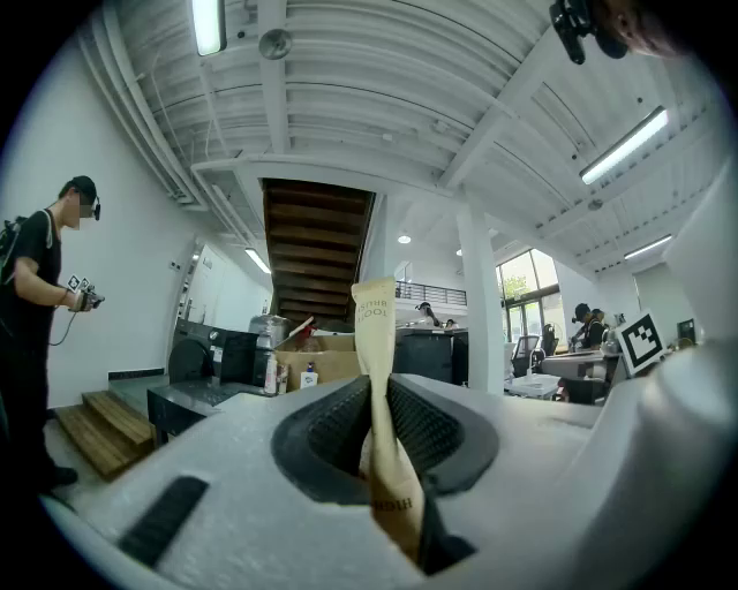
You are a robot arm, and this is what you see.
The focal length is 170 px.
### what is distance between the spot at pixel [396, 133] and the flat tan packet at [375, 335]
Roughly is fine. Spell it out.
one hundred eighty-six centimetres

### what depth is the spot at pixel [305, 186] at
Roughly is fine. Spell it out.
one hundred seventy centimetres

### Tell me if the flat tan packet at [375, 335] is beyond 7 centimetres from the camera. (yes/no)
yes

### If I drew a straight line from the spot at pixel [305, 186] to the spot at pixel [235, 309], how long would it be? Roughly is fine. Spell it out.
three hundred one centimetres

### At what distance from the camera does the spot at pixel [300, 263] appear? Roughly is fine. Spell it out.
two hundred forty centimetres

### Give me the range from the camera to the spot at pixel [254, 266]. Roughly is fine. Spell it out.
three hundred forty-nine centimetres

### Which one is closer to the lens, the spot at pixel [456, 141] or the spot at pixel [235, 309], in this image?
the spot at pixel [456, 141]

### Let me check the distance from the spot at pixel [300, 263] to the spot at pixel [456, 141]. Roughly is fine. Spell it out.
two hundred thirty-eight centimetres

